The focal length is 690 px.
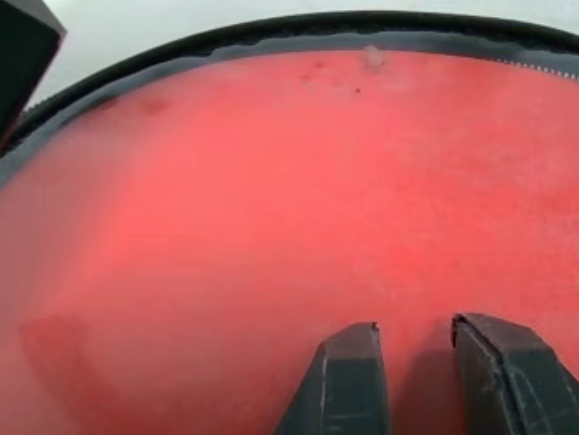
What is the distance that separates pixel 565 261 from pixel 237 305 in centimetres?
5.7

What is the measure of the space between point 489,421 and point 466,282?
41mm

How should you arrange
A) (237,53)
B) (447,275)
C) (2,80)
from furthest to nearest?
(237,53) → (447,275) → (2,80)

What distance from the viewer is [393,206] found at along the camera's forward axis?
12.9 cm

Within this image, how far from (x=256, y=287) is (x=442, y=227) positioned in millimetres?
35

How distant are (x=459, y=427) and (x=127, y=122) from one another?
9.8cm

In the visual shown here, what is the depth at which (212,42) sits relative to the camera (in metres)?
0.171

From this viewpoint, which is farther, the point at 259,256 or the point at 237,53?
the point at 237,53

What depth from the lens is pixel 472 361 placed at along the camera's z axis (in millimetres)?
93

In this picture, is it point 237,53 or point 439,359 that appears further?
point 237,53

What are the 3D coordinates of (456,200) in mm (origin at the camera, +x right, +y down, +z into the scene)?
(31, -3, 127)

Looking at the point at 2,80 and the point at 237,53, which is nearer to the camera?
the point at 2,80

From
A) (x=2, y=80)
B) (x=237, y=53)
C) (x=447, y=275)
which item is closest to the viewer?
(x=2, y=80)

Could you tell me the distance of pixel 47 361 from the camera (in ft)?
0.386

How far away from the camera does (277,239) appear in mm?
128

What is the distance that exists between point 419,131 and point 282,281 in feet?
0.142

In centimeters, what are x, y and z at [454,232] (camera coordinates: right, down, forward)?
(3.0, 0.3, 12.3)

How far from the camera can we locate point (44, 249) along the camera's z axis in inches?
5.26

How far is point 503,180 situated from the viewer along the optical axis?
0.417 ft

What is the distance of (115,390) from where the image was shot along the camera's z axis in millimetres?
112

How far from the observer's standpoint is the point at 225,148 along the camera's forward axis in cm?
14.4

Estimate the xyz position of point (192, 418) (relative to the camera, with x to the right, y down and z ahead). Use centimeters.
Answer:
(-1.5, 3.1, 10.5)

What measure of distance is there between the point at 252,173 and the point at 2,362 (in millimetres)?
57
